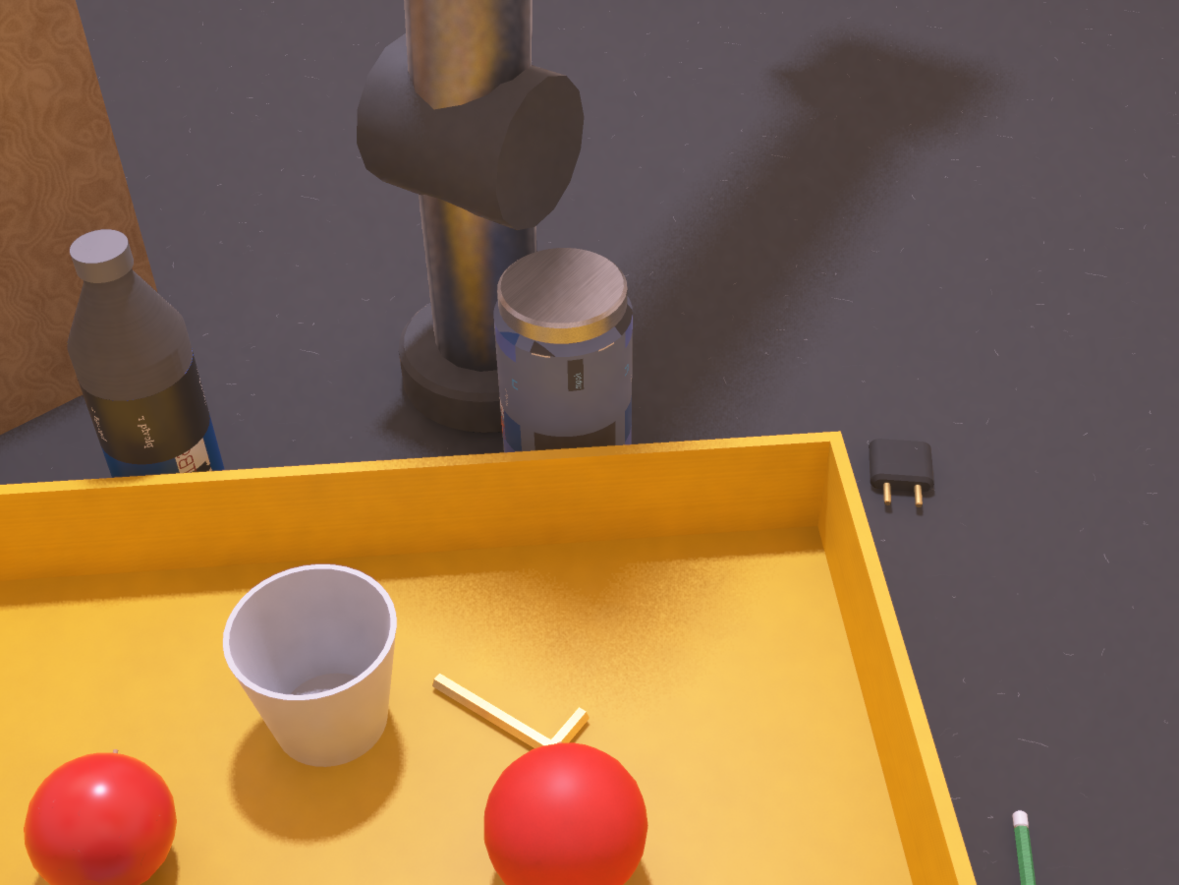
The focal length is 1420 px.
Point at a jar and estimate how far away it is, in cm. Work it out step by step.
Location: (564, 352)
Edges: (558, 248), (571, 448)
Size in pixels = sqrt((571 - 558)**2 + (448 - 248)**2) = 200 px
Real size ~ 11.8 cm
Depth = focal length * real size / size in pixels = 1420 * 11.8 / 200 = 83.8 cm
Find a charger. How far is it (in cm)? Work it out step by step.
Location: (901, 467)
Edges: (870, 472), (932, 472)
Size in pixels = 932 - 870 = 62 px
Real size ~ 3.9 cm
Depth = focal length * real size / size in pixels = 1420 * 3.9 / 62 = 89.3 cm
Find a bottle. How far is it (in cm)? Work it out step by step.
Location: (137, 367)
Edges: (97, 230), (163, 473)
Size in pixels = sqrt((163 - 97)**2 + (473 - 230)**2) = 252 px
Real size ~ 14.7 cm
Depth = focal length * real size / size in pixels = 1420 * 14.7 / 252 = 82.8 cm
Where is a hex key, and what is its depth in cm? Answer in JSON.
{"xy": [507, 719], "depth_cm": 75.8}
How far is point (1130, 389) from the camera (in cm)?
95.7
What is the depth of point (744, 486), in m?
0.837
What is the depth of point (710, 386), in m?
0.964
